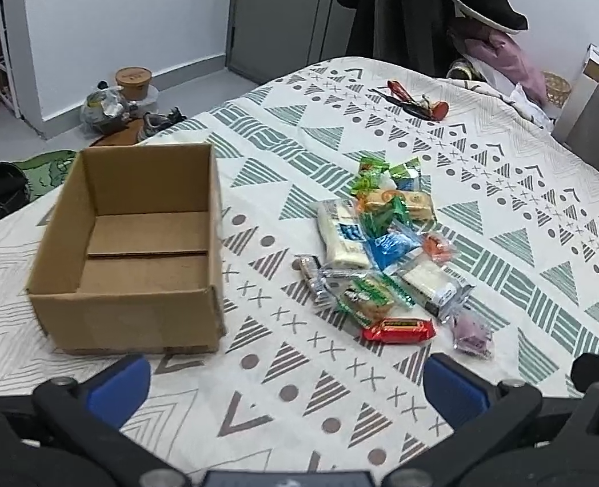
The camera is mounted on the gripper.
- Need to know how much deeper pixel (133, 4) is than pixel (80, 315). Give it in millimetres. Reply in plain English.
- Estimated 1005 mm.
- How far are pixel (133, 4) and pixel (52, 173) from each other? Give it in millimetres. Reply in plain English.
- Straight line: 691 mm.
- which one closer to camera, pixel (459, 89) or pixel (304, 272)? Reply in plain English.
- I'd say pixel (304, 272).
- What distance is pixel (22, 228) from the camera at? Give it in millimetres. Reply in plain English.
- Depth: 435 mm.
